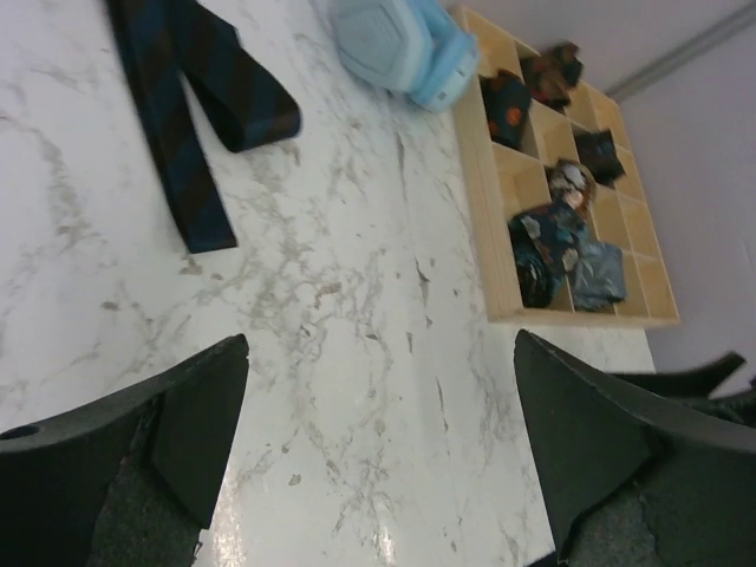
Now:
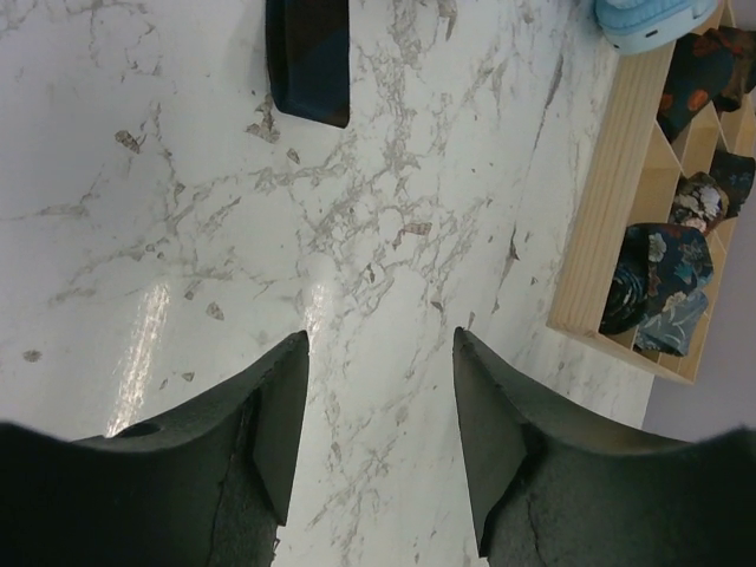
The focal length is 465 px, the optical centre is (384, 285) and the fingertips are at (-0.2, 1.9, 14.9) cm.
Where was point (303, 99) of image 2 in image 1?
[202, 240]
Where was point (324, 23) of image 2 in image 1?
[199, 195]
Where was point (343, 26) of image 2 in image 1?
[212, 189]
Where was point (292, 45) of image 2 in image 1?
[184, 215]
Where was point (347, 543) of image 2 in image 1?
[376, 543]
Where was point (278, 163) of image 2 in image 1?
[208, 285]
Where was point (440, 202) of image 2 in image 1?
[340, 266]
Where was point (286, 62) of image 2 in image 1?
[185, 224]
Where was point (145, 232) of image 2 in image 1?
[137, 354]
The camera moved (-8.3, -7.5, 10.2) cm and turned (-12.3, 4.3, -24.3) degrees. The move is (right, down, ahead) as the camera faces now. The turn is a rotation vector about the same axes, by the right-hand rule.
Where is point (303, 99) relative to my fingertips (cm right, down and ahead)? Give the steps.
Same point in image 1: (202, 240)
Lens distortion: small
Without the rotation = (202, 240) rotated by (12.3, -4.3, 24.3) degrees = (209, 48)
Disparity in x = 209 - 303 = -94 px
Pixels from centre = 209 - 384 = -175 px
Depth = (focal length * move right - pixels from centre * move ahead) / disparity = (465 * (-8.3) - (-175) * 10.2) / (-94) = (-3859.5 - (-1785)) / (-94) = -2074.5 / (-94) = 22.1 cm
Right of the camera = (x - centre x) * depth / focal length = (303 - 384) * 22.1 / 465 = -3.8 cm
Down from the camera = (y - centre y) * depth / focal length = (99 - 285) * 22.1 / 465 = -8.8 cm
Offset = (right, down, depth) - fingertips = (-3.8, -8.8, 22.1) - (-0.2, 1.9, 14.9) = (-3.6, -10.7, 7.2) cm
Between the fingers? no
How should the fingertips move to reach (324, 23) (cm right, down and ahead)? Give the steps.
Same point in image 1: (199, 195)
Lens distortion: small
Without the rotation = (199, 195) rotated by (12.3, -4.3, 24.3) degrees = (223, -4)
Disparity in x = 223 - 324 = -101 px
Pixels from centre = 223 - 384 = -161 px
Depth = (focal length * move right - pixels from centre * move ahead) / disparity = (465 * (-8.3) - (-161) * 10.2) / (-101) = (-3859.5 - (-1642.2)) / (-101) = -2217.3 / (-101) = 22.0 cm
Right of the camera ~ -2.9 cm
Down from the camera ~ -12.6 cm
Offset = (right, down, depth) - fingertips = (-2.9, -12.6, 22.0) - (-0.2, 1.9, 14.9) = (-2.7, -14.5, 7.1) cm
Between the fingers? no
